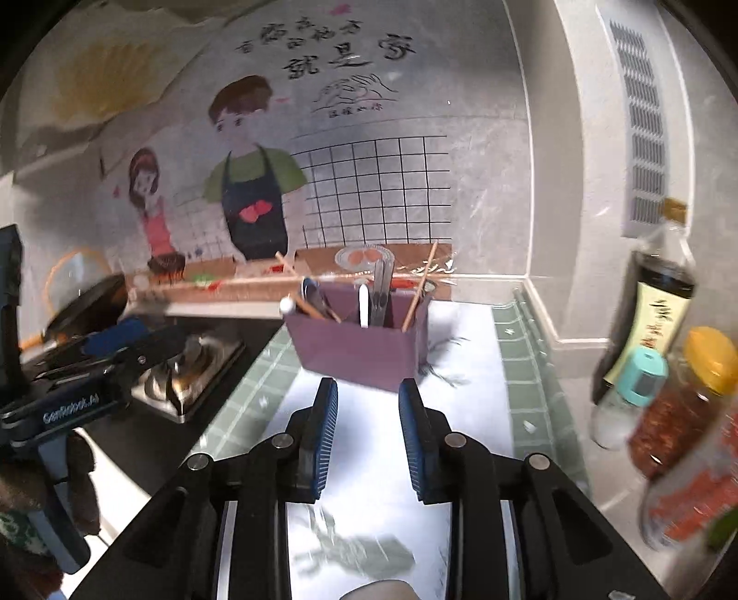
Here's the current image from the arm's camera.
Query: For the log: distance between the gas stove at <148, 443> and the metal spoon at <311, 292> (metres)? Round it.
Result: about 0.35 m
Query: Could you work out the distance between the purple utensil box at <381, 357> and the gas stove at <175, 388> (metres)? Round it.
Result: about 0.35 m
